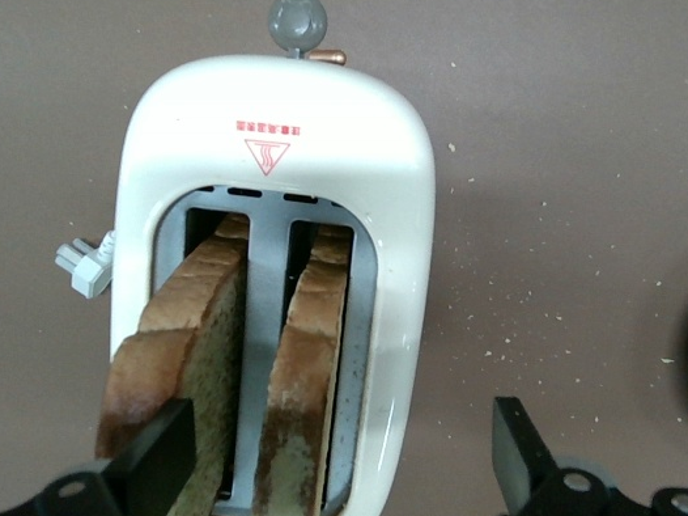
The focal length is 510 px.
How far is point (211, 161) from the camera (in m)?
0.189
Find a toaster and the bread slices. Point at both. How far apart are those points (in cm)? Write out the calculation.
Toaster: pixel (280, 105), depth: about 18.6 cm
Bread slices: pixel (306, 381), depth: about 14.5 cm
Gap in the image plane: about 8.9 cm
Depth gap = 18.6 - 14.5 = 4.1 cm
Straight-line distance = sqrt(gap in the image plane^2 + depth gap^2) = sqrt(8.9^2 + 4.1^2) = 9.8 cm
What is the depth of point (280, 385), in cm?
14.4
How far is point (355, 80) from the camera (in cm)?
19.4
